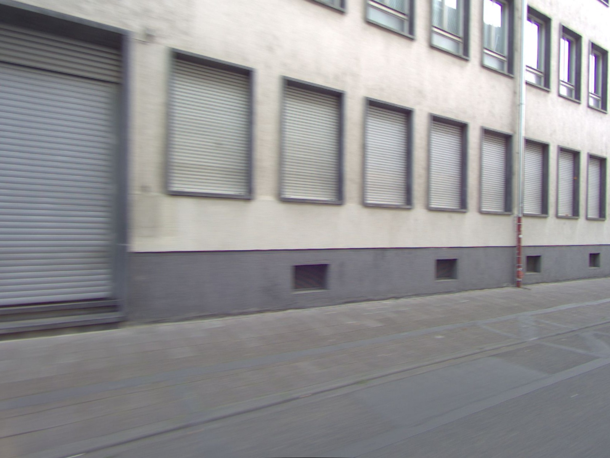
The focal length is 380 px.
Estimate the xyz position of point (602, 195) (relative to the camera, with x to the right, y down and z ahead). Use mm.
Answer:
(10158, -1085, 12621)

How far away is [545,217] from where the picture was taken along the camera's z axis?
10774 millimetres

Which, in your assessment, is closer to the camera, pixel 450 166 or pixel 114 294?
pixel 114 294

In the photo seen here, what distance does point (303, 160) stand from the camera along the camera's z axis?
6.81 meters

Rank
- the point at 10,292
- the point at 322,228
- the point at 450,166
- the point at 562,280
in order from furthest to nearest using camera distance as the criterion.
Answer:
the point at 562,280 > the point at 450,166 > the point at 322,228 > the point at 10,292

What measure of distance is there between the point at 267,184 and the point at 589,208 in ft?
39.1

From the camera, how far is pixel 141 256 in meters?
5.29

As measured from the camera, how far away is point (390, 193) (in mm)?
7856

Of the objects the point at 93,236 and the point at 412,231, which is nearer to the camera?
the point at 93,236

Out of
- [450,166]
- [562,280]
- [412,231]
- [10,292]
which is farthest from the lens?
[562,280]

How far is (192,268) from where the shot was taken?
5.66m

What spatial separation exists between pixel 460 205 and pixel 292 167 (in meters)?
4.48

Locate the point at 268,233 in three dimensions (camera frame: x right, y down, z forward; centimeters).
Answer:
(-61, 6, 630)

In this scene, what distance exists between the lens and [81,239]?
208 inches

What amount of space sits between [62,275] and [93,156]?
64.1 inches

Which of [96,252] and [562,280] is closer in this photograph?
[96,252]

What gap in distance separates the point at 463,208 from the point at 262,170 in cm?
516

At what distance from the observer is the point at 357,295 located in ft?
23.6

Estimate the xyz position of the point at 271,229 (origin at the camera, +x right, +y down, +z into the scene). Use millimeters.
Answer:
(-562, 4, 6306)

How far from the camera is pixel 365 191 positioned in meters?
7.54

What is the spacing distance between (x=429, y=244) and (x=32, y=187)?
7.25 m

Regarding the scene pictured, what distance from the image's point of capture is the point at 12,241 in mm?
4909

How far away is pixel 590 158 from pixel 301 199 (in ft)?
37.6
